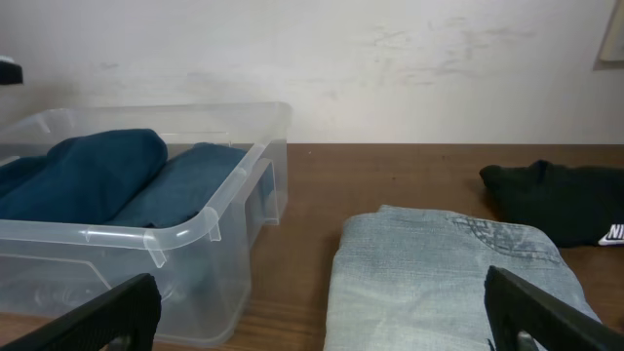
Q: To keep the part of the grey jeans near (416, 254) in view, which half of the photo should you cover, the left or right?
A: left
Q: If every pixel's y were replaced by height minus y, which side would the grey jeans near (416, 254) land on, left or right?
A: right
